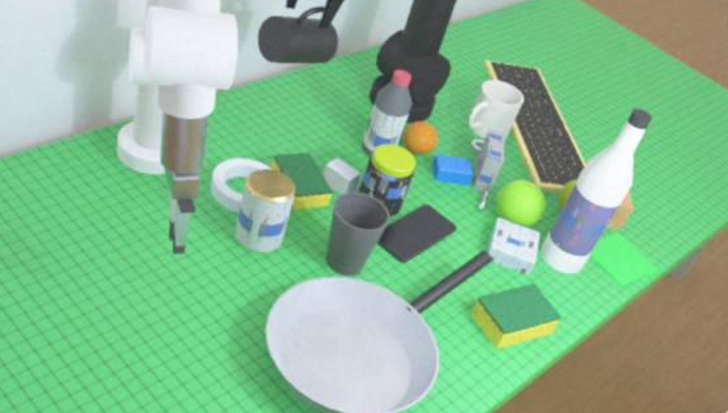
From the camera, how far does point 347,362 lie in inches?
46.60

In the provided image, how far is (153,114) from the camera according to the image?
1326 mm

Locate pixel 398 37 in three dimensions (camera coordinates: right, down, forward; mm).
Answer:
(66, -321, 1649)

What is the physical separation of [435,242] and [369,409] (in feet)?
1.227

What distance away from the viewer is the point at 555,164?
1675 millimetres

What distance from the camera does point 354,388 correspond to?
115.2 centimetres

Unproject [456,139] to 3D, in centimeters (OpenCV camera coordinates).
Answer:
(18.0, -13.0, 168.5)

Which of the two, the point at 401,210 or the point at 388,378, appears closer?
the point at 388,378

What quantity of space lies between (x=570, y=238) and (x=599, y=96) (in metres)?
0.653

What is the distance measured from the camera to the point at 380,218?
1302 mm

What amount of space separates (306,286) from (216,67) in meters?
0.407

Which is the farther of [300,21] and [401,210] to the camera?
[401,210]

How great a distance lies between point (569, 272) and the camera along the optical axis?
1459mm

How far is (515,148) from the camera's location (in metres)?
1.713

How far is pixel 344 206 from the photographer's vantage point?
1307mm

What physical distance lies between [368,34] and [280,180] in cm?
71.8
